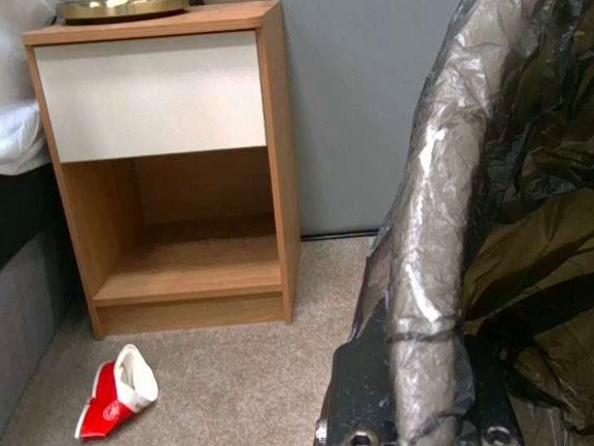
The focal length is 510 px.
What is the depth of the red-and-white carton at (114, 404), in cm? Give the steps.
Real size ≈ 9.2 cm
Edge pixels: (95, 377), (126, 421)
Size in pixels = √((126 - 95)² + (421 - 377)²) = 54 px
Distance from the camera = focal length × real size / size in pixels = 510 × 9.2 / 54 = 86.9 cm
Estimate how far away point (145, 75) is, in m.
0.811
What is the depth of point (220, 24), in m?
0.793
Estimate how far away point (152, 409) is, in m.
0.836
